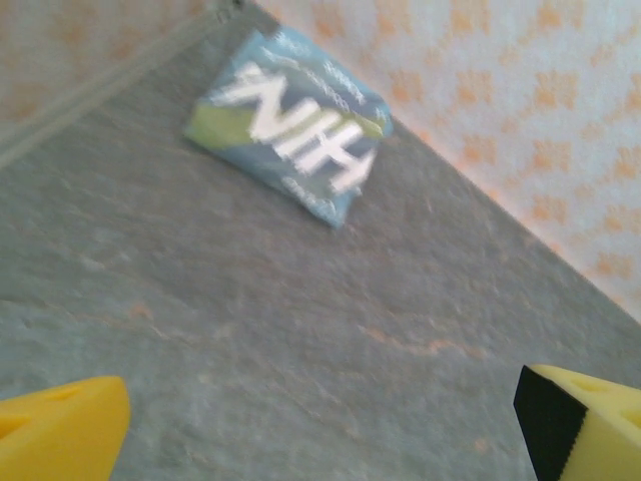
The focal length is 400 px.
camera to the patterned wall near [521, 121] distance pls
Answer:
524 mm.
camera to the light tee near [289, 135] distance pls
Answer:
436 mm.
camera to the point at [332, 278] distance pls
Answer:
431 mm.
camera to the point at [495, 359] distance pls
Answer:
483 mm.
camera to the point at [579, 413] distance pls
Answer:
73 mm.
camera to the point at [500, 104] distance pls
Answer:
521 mm.
